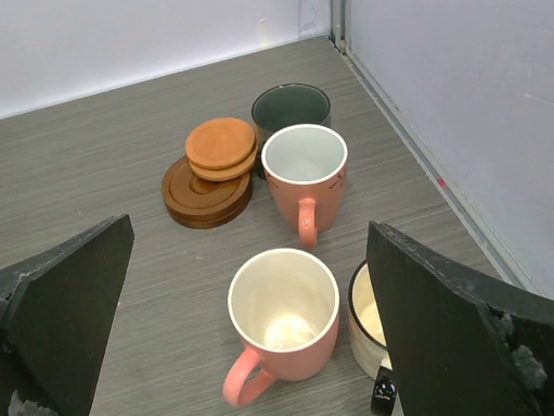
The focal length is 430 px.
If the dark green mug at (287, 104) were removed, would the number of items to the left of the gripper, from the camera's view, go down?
no
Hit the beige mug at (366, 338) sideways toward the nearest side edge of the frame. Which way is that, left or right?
right
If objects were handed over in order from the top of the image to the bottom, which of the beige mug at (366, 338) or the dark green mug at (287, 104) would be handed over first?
the dark green mug
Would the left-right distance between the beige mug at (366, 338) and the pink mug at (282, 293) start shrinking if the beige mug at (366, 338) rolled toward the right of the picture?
no
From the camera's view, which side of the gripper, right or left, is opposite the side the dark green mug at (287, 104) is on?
left
